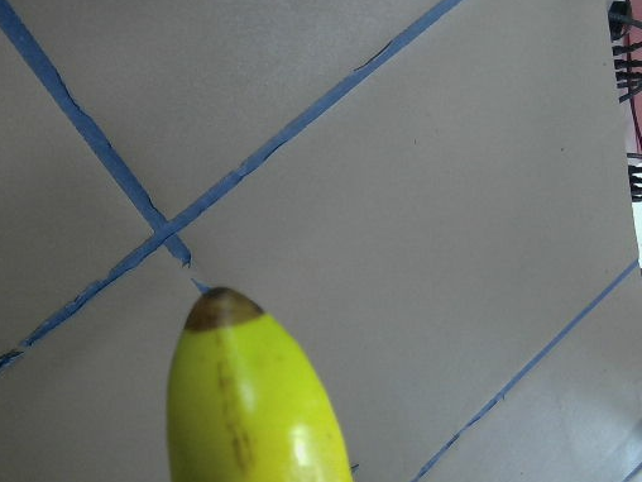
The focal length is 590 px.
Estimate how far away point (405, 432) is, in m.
0.547
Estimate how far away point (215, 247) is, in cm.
37.9
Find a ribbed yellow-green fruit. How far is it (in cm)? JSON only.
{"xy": [255, 442], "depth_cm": 12.4}
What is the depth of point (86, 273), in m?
0.343
